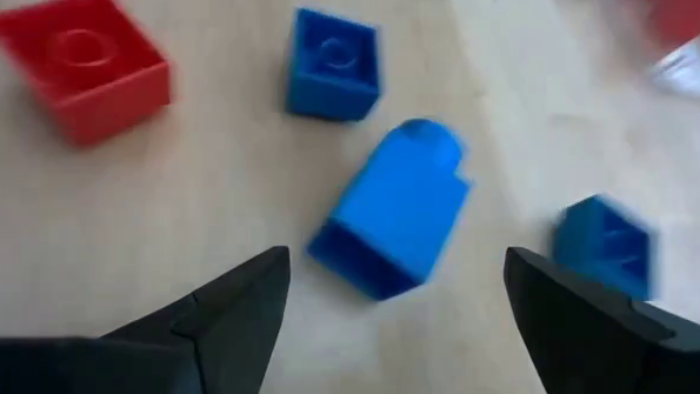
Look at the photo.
How far does the camera sit from point (x=630, y=2)?
(a) 22.5 inches
(b) 6.0 inches
(c) 43.5 inches
(d) 11.7 inches
d
What's nearer the camera in this picture, point (x=335, y=335) or point (x=274, y=300)?
(a) point (x=335, y=335)
(b) point (x=274, y=300)
b
Along the viewing direction, how far away is point (x=420, y=346)?
(a) 8.3 inches
(b) 4.9 inches
b
